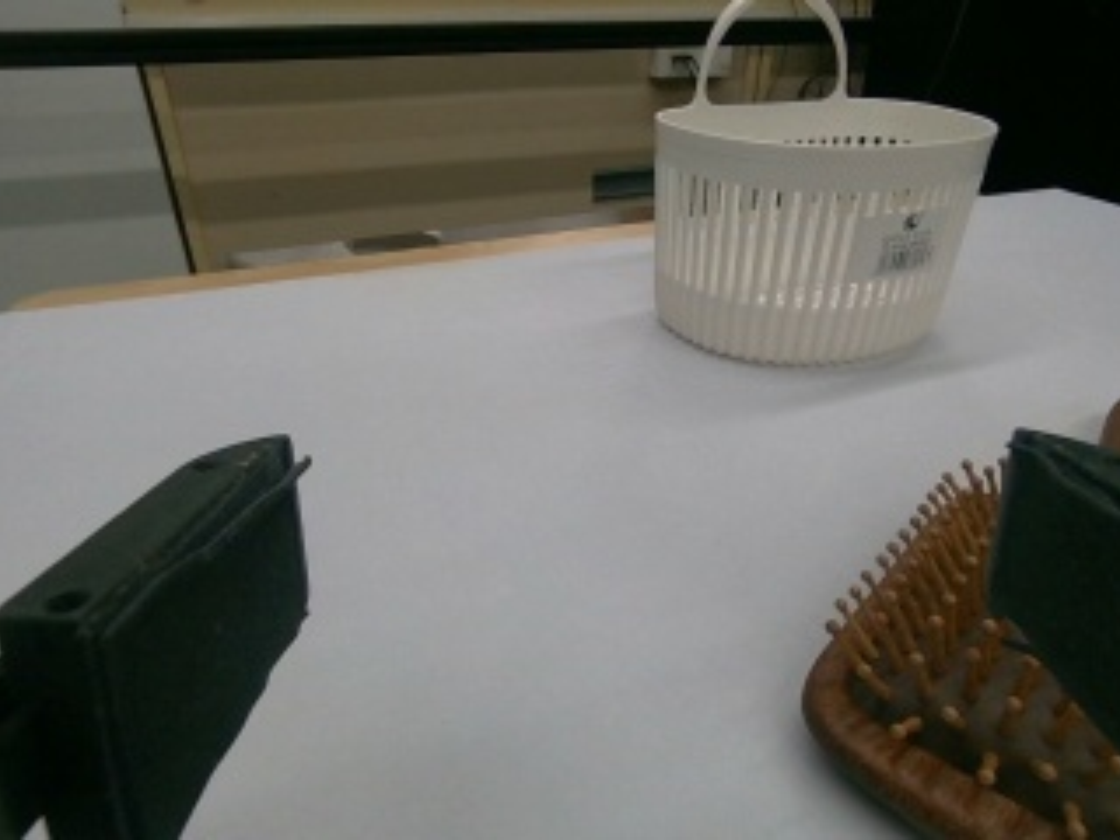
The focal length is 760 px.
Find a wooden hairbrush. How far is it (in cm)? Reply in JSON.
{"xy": [939, 708], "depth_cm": 16.3}
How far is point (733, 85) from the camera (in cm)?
159.3
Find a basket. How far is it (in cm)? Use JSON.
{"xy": [817, 194], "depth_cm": 31.0}
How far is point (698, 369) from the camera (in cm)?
35.8
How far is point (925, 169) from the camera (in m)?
0.313
